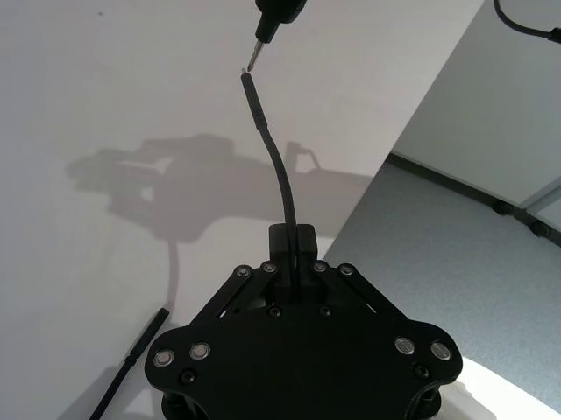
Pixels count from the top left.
point (502,360) camera depth (cm)	103.3
estimated depth of point (23,35) (cm)	32.9
relative depth point (242,29) wrt point (218,179) (cm)	9.9
point (67,134) observed depth (cm)	28.2
d(point (67,134), point (218,179)) (cm)	13.1
